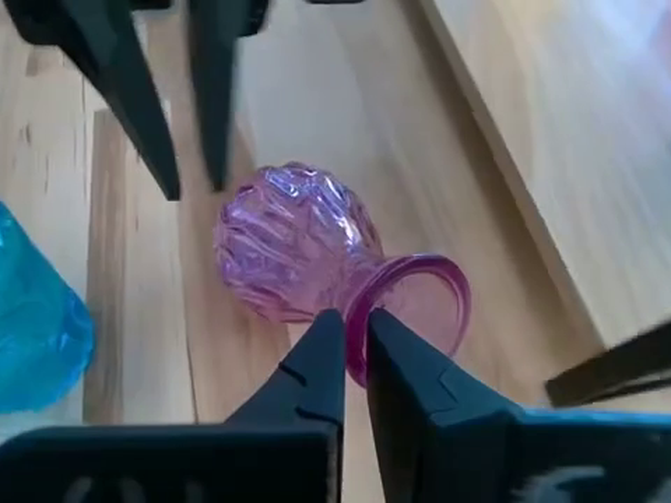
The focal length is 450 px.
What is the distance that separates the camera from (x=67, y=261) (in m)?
0.210

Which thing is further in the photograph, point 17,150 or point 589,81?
point 17,150

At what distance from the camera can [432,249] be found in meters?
0.218

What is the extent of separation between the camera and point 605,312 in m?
0.157

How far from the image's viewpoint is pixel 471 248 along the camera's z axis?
0.717 ft

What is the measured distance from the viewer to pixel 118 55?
0.113 meters

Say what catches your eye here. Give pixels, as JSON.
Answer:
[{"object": "pink glass vase", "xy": [299, 261]}]

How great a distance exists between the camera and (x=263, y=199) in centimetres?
14.5

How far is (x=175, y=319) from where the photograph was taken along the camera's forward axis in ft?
0.648

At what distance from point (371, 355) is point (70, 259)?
0.600 feet

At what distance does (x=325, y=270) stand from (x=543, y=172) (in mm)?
106

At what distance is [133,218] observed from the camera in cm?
22.2

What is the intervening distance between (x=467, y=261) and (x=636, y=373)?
0.090 m

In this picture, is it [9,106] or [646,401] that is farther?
[9,106]

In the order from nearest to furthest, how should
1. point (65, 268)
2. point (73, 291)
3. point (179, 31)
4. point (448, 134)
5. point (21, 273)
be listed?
point (21, 273) → point (73, 291) → point (65, 268) → point (448, 134) → point (179, 31)

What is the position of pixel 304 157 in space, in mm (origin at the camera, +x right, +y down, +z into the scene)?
(-17, -50, 243)

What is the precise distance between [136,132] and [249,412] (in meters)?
0.087

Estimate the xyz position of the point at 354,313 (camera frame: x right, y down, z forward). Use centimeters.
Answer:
(0.4, 1.5, 10.9)
